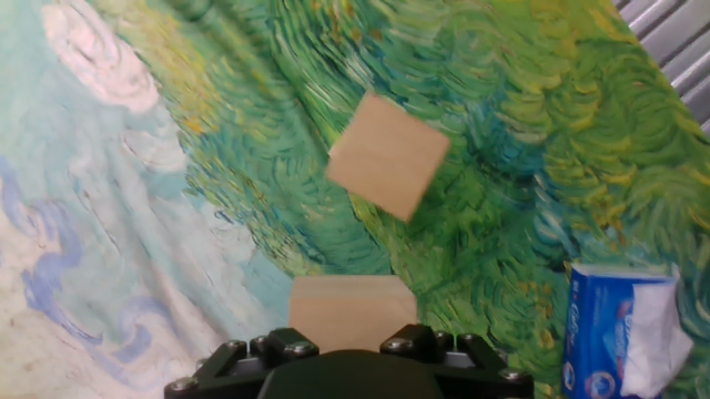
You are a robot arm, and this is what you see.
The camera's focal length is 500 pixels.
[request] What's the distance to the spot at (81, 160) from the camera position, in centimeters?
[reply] approximately 53.2 centimeters
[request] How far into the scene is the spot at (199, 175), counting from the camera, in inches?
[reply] approximately 21.2 inches
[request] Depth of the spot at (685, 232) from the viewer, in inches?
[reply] approximately 22.2 inches
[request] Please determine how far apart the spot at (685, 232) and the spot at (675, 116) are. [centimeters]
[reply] approximately 12.9 centimeters
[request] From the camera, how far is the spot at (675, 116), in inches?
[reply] approximately 21.8 inches
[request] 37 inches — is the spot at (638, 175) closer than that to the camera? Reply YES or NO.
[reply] YES
